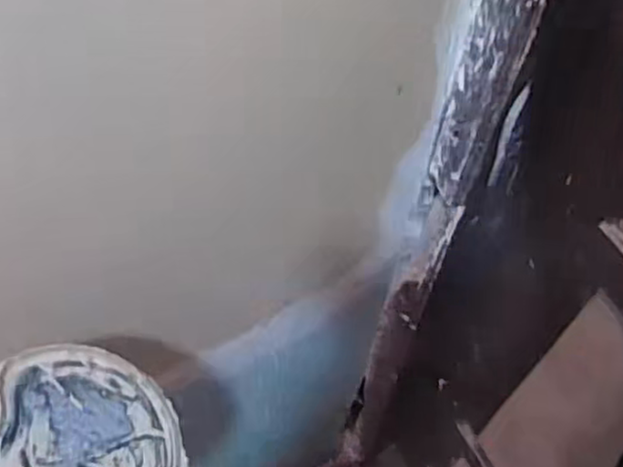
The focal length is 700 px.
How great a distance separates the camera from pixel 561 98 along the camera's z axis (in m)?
0.615

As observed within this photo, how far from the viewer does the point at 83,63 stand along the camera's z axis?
0.611m

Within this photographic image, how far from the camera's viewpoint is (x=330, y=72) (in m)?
0.633

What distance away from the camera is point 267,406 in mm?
1026

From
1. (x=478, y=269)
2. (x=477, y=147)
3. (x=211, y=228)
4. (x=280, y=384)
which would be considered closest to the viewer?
(x=477, y=147)

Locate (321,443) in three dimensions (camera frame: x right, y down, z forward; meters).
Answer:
(0.019, 0.439, 1.438)

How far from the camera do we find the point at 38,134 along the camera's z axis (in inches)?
23.95

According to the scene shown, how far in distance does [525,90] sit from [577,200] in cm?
14.2

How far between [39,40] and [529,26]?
0.391 m

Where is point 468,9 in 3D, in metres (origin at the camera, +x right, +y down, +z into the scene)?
(0.119, -0.169, 0.539)

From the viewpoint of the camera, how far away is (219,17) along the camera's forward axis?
628 millimetres

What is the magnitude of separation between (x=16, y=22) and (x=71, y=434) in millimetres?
333

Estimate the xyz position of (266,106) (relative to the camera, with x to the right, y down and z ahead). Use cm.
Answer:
(-4.2, -11.7, 65.7)

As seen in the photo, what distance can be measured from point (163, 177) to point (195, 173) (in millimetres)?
31

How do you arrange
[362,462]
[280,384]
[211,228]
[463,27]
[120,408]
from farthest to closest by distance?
[362,462] > [280,384] > [211,228] > [463,27] > [120,408]

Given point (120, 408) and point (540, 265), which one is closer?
point (120, 408)

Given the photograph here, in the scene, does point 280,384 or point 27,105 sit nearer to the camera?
point 27,105

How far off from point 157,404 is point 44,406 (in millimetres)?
77

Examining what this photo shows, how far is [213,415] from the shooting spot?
2.962ft

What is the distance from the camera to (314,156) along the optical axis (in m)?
0.663

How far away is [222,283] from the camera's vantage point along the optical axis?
70.2 centimetres

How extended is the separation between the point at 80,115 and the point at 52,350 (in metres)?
0.236

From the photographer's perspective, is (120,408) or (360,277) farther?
(360,277)
